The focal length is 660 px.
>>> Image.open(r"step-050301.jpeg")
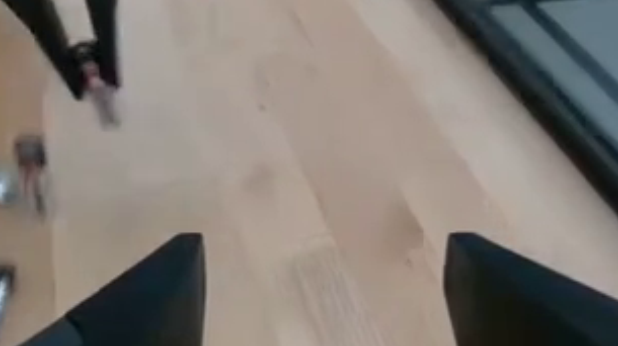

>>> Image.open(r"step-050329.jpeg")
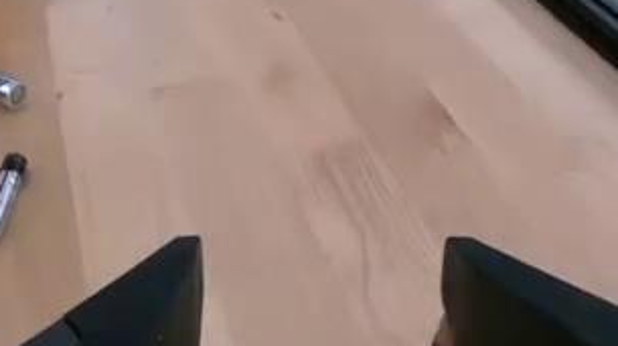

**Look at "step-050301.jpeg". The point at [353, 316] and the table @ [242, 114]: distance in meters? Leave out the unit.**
0.157

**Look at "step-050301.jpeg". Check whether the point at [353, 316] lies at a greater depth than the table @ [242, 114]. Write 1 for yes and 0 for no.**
0

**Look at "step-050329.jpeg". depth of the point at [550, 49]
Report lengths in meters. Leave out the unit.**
0.403

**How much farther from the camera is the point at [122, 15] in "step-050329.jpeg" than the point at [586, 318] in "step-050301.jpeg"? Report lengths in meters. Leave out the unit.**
0.313

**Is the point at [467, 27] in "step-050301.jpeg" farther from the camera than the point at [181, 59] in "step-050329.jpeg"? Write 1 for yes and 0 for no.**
1

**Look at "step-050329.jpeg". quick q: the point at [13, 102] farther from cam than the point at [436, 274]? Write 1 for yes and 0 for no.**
1

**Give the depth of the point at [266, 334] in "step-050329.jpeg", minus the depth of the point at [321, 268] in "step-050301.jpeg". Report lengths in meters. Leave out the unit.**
-0.095

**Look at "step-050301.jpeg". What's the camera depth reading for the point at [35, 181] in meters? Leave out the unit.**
0.323

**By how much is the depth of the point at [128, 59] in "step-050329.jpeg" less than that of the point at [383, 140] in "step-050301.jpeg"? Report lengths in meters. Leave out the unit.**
0.054

